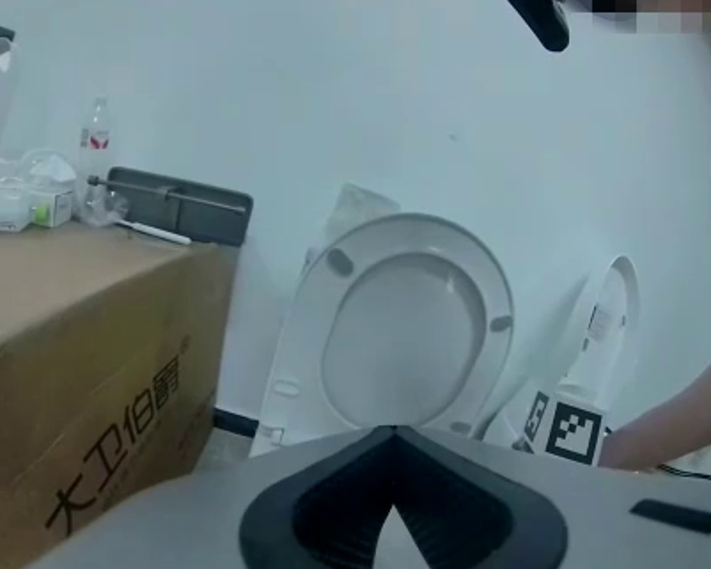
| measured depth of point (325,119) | 57 centimetres |
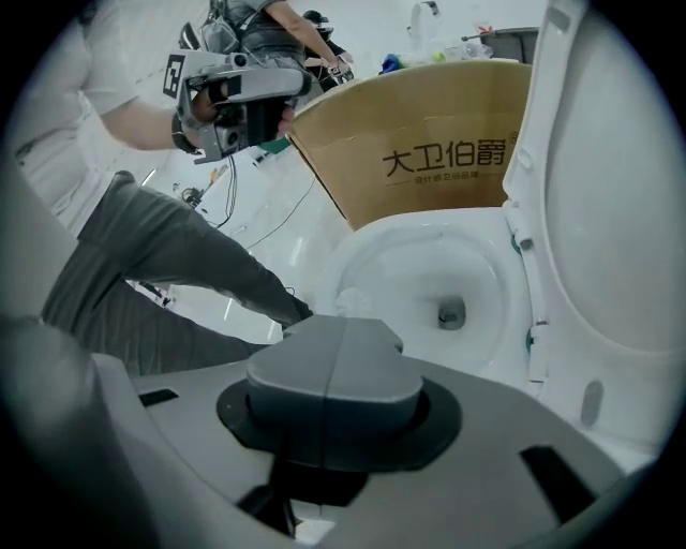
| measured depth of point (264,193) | 196 centimetres |
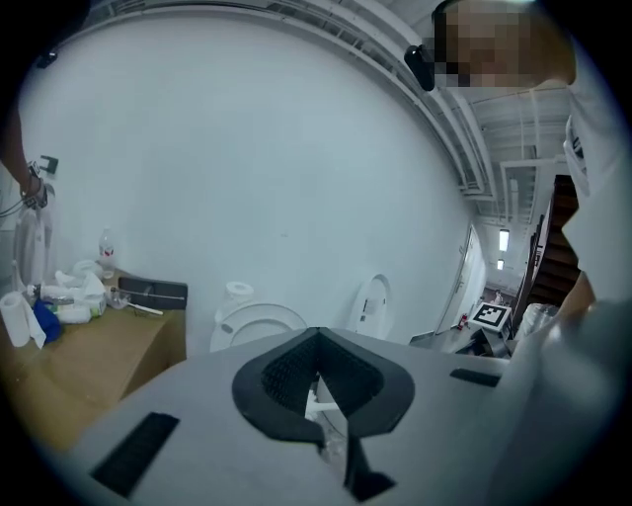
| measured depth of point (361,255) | 95 centimetres |
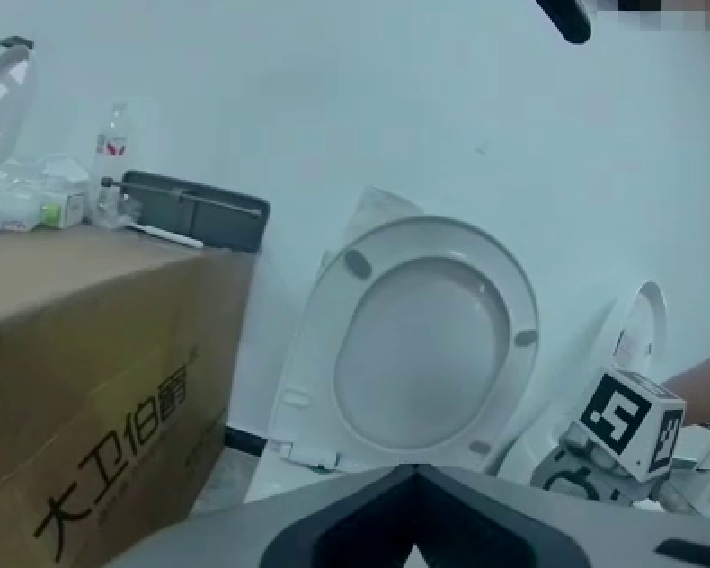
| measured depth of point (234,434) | 75 centimetres |
